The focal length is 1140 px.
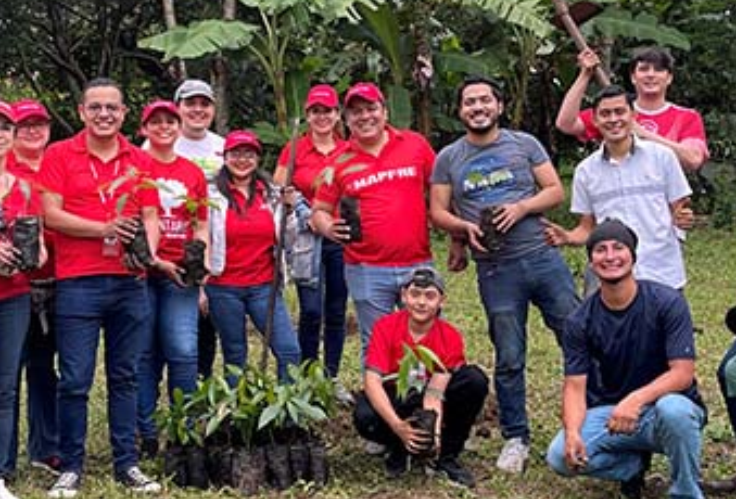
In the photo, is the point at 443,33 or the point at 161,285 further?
the point at 443,33

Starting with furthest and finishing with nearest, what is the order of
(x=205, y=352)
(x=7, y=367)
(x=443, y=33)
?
(x=443, y=33), (x=205, y=352), (x=7, y=367)

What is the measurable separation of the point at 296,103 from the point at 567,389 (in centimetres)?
505

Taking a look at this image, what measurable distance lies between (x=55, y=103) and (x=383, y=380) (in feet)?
42.9

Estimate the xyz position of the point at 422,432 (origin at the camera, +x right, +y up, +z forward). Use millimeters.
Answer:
(223, -763, 4840)

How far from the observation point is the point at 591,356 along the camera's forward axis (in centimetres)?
464

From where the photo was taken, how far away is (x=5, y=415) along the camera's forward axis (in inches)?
189

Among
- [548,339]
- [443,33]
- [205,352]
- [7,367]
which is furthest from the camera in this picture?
[443,33]

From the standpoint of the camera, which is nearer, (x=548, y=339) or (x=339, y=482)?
(x=339, y=482)

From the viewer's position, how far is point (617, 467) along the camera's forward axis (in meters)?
4.64

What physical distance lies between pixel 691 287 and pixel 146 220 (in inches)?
265

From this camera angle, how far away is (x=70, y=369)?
480cm

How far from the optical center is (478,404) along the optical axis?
193 inches

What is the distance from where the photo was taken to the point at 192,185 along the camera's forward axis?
16.5ft

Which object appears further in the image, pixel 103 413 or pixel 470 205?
pixel 103 413

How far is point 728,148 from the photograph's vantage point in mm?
14664

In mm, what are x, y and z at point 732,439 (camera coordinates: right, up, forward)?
(1736, -901, 5613)

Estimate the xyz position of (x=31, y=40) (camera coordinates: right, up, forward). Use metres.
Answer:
(-4.55, 2.83, 15.07)

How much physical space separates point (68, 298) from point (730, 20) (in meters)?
12.2

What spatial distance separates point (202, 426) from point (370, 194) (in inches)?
49.9

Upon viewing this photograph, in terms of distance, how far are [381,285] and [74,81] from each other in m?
11.7

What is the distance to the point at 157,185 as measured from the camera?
4.88 metres

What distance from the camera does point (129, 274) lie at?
15.7ft
